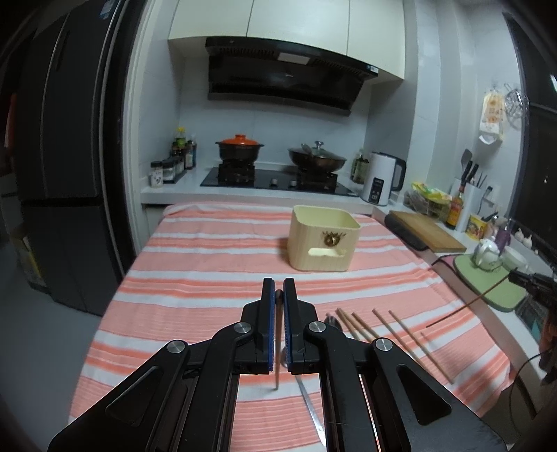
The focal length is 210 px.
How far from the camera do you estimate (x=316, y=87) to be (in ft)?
3.366

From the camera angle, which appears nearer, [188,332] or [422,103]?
[188,332]

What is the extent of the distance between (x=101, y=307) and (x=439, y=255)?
162.7 centimetres

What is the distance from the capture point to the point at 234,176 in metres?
1.003

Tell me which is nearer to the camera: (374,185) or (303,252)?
(303,252)

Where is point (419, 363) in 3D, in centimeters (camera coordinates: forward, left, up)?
(27.6, -26.6, -24.8)

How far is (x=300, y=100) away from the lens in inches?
43.52

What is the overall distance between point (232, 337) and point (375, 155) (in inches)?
39.43

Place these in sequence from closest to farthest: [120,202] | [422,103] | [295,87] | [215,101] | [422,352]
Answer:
[422,352], [120,202], [422,103], [295,87], [215,101]

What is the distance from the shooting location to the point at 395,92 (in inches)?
37.03

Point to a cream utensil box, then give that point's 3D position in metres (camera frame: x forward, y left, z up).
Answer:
(323, 241), at (0.489, -0.108, -0.027)

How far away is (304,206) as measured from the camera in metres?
0.585

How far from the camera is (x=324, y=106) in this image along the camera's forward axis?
1222 mm

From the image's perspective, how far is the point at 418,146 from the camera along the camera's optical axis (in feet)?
3.005

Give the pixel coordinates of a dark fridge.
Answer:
[59, 156]

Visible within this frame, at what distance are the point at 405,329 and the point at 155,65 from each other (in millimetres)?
1240

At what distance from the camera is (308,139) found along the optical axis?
51.91 inches

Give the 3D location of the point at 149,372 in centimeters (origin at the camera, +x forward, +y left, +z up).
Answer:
(4.7, 4.0, -4.5)

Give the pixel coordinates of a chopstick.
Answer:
(277, 333)

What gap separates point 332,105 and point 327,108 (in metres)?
0.100
